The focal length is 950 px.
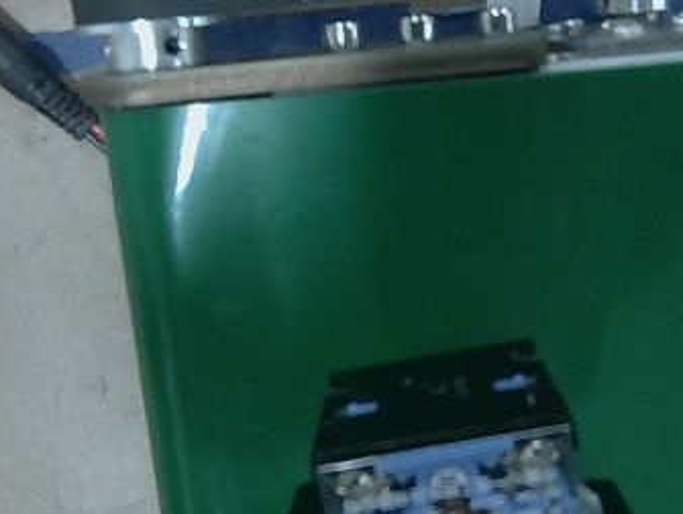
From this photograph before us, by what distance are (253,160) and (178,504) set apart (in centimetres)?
6.9

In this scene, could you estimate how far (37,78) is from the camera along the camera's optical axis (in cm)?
22.4

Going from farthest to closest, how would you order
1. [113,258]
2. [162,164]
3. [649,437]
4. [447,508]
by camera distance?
[113,258], [649,437], [162,164], [447,508]

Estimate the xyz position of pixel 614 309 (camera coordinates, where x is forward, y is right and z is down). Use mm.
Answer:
(180, 52, 10)

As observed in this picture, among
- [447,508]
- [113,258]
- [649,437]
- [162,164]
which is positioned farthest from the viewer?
[113,258]

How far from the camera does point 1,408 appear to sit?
9.92 inches

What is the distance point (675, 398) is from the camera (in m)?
0.186

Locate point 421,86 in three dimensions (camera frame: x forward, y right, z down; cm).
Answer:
(16.5, 1.4, -3.0)

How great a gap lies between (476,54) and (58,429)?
155 mm

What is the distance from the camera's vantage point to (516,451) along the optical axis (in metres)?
0.133

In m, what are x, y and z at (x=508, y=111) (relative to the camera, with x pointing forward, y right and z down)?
(0.168, 0.030, -0.026)

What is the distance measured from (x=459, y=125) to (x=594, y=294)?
42mm

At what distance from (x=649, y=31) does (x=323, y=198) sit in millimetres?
73

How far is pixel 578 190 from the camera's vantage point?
0.173m

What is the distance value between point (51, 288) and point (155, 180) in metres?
0.090

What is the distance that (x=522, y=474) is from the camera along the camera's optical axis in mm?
132

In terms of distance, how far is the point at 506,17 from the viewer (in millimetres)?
173

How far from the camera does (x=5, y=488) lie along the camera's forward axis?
25.8 centimetres

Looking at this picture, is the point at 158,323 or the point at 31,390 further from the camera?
the point at 31,390

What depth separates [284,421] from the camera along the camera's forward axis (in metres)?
0.181

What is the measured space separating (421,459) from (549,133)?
0.068 meters

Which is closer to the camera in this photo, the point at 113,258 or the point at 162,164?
the point at 162,164

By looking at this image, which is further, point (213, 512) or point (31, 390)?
point (31, 390)
